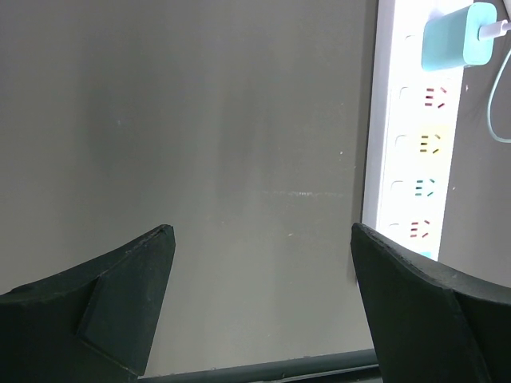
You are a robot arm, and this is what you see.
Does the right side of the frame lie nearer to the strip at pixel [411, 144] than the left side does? Yes.
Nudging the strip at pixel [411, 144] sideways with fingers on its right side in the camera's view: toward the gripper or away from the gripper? Toward the gripper.
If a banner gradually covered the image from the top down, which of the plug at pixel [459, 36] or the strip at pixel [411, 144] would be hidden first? The plug.
